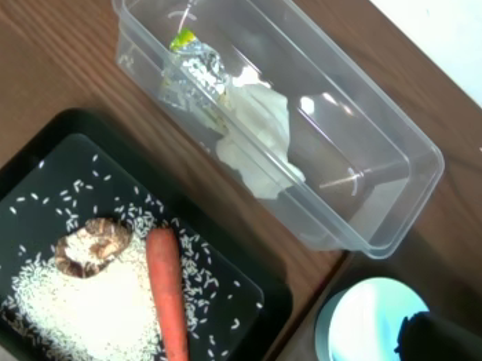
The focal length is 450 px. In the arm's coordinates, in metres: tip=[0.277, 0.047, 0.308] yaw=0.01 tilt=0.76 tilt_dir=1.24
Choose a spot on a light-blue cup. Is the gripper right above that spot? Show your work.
Light-blue cup: at (362, 316)
Where the gripper would land: (79, 304)
Gap right in the image ≈ 0.279 m
Gap up in the image ≈ -0.012 m
Image right, in the arm's axes = (cos(yaw), sin(yaw)) = (cos(0.01), sin(0.01)) = (1.000, 0.010)
Image up, in the arm's axes = (-sin(yaw), cos(yaw)) = (-0.010, 1.000)
Move = gap right × image right + gap up × image up = 0.279 × (1.000, 0.010) + (-0.012) × (-0.010, 1.000) = (0.279, -0.009) m
New position = tip + move = (0.277, 0.047) + (0.279, -0.009) = (0.556, 0.038) m
Distance to move = √(0.279² + (-0.009)²) = 0.279 m
Lined up (within 0.02 m)? 0.279 ≥ 0.02, so no
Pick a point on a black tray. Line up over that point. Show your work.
Black tray: at (79, 146)
Where the gripper would land: (79, 304)
Gap right in the image ≈ -0.010 m
Gap up in the image ≈ 0.141 m
Image right, in the arm's axes = (cos(yaw), sin(yaw)) = (cos(0.01), sin(0.01)) = (1.000, 0.010)
Image up, in the arm's axes = (-sin(yaw), cos(yaw)) = (-0.010, 1.000)
Move = gap right × image right + gap up × image up = -0.010 × (1.000, 0.010) + 0.141 × (-0.010, 1.000) = (-0.011, 0.141) m
New position = tip + move = (0.277, 0.047) + (-0.011, 0.141) = (0.266, 0.188) m
Distance to move = √((-0.011)² + 0.141²) = 0.141 m
Lined up to begin with (within 0.02 m)? 0.141 ≥ 0.02, so no
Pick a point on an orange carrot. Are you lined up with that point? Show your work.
Orange carrot: at (164, 262)
Where the gripper would land: (79, 304)
Gap right in the image ≈ 0.068 m
Gap up in the image ≈ 0.035 m
Image right, in the arm's axes = (cos(yaw), sin(yaw)) = (cos(0.01), sin(0.01)) = (1.000, 0.010)
Image up, in the arm's axes = (-sin(yaw), cos(yaw)) = (-0.010, 1.000)
Move = gap right × image right + gap up × image up = 0.068 × (1.000, 0.010) + 0.035 × (-0.010, 1.000) = (0.068, 0.036) m
New position = tip + move = (0.277, 0.047) + (0.068, 0.036) = (0.345, 0.083) m
Distance to move = √(0.068² + 0.036²) = 0.077 m
Lined up (within 0.02 m)? 0.077 ≥ 0.02, so no
